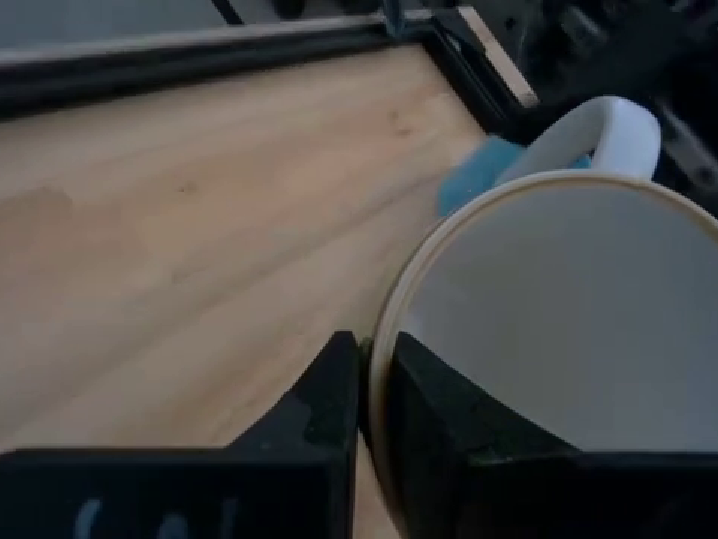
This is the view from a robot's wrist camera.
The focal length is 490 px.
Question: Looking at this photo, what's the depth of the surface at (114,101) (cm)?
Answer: 27.6 centimetres

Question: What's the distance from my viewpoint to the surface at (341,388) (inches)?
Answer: 3.0 inches

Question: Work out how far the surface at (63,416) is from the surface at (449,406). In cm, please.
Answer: 19.1 centimetres

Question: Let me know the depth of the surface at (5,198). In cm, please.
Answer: 21.8 centimetres

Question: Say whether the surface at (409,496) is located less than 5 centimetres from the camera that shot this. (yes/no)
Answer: no

